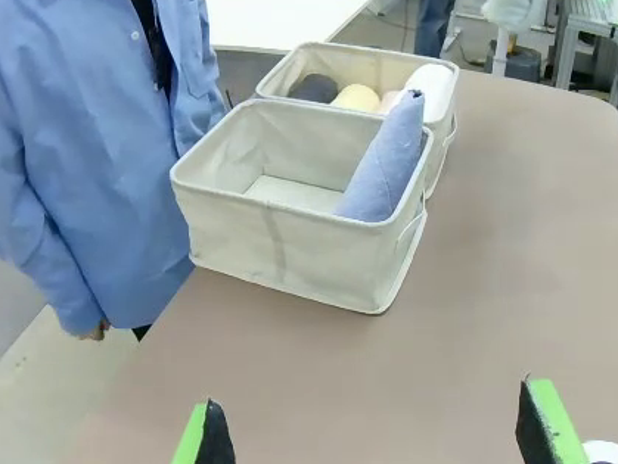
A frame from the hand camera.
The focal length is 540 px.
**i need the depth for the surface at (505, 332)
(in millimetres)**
598 mm from the camera.

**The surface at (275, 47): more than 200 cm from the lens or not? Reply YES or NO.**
NO

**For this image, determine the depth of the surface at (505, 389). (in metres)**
About 0.539 m.

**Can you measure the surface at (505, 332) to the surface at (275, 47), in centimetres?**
The distance is about 96.0 cm.

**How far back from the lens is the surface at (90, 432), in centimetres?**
Estimated at 51.5 cm.

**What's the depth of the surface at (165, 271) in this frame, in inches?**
I'd say 30.9 in.

